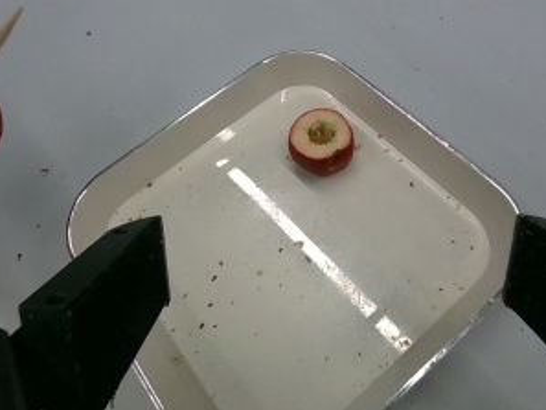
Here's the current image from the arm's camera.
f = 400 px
The point at (83, 216) is more remote from the camera than the point at (315, 357) by 0.032 m.
The camera depth at the shallow white tray located at (453, 179) is 0.167 m.
Looking through the camera, the point at (440, 199) is about 0.171 m away.
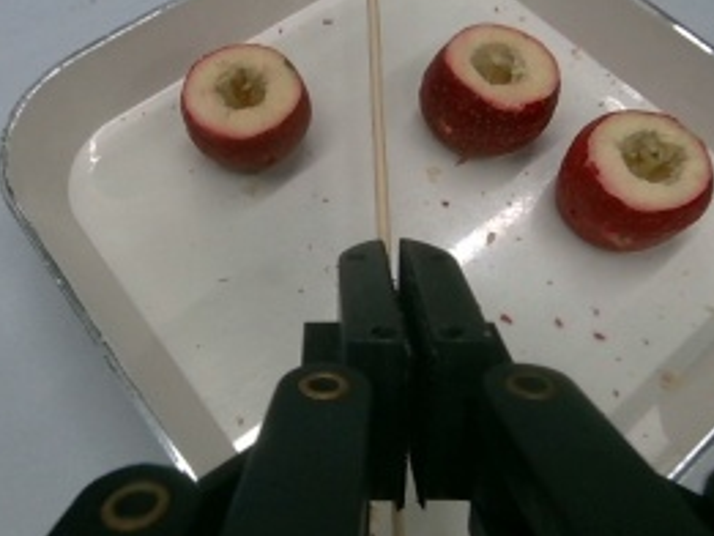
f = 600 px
The camera depth at the thin wooden skewer located at (378, 94) is 0.154 m.
Looking through the camera, the shallow tray located at (45, 146) is about 0.136 m away.
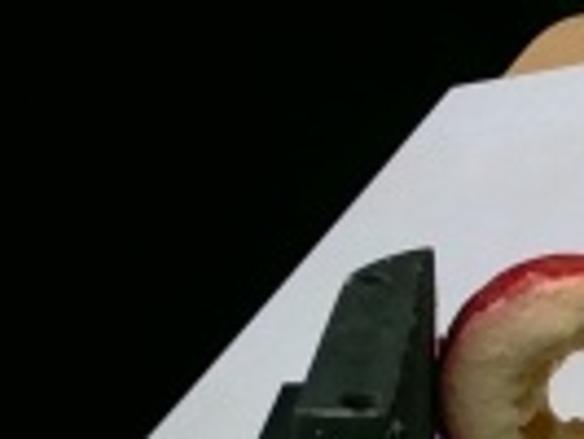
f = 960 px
The camera depth at the point at (564, 388) is 0.326 m.
Looking through the camera, the point at (239, 287) is about 1.338 m away.
